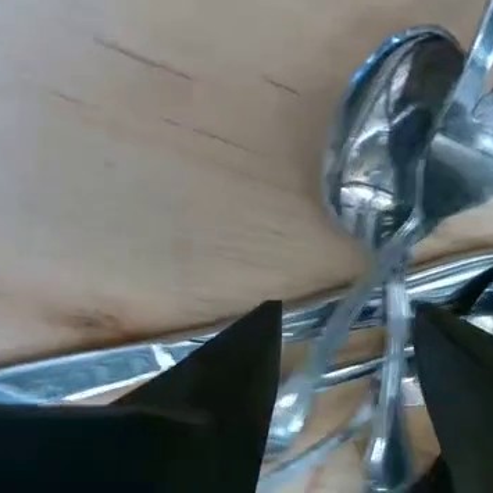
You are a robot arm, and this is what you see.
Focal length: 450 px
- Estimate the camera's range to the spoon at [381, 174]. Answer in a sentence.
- The camera sees the spoon at [381, 174] at a depth of 116 mm.
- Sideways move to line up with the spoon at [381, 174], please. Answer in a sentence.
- Relative to the jaws, the side-to-side position of the spoon at [381, 174] is 9 mm right.
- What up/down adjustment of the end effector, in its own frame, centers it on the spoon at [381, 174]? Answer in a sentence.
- In the end effector's frame, the vertical correction needed to align with the spoon at [381, 174] is 33 mm up.
